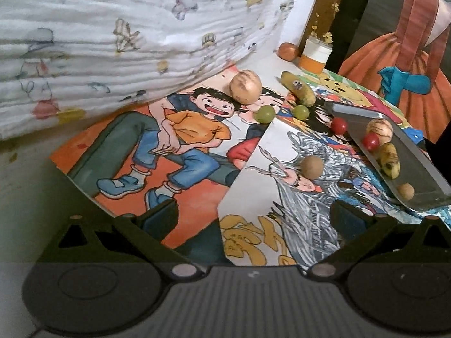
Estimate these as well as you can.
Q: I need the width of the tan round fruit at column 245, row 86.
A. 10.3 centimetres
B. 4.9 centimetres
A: B
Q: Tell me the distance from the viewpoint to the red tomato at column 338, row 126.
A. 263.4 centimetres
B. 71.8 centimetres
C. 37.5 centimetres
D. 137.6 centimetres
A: C
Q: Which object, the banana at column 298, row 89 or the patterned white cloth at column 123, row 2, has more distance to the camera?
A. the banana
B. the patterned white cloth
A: A
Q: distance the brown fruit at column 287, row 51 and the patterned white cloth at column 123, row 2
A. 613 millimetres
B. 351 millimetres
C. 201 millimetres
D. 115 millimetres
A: A
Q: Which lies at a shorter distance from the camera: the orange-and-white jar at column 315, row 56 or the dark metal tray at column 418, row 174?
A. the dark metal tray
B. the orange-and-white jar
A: A
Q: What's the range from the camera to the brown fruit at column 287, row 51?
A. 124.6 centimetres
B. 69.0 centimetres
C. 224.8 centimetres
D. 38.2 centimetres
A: B
